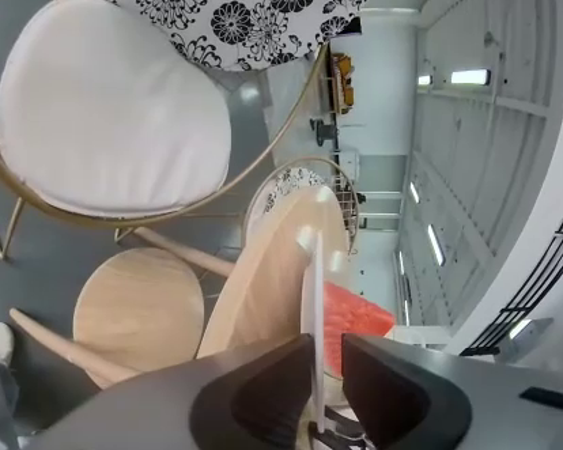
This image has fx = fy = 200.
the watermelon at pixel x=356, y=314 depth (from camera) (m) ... 0.13
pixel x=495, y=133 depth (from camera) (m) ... 1.61
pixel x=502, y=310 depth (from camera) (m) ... 1.75
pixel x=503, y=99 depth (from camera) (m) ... 1.24
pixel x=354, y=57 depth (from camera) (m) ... 4.21
